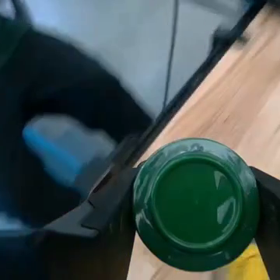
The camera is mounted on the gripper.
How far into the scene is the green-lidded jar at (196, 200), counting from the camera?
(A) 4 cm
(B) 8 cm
B
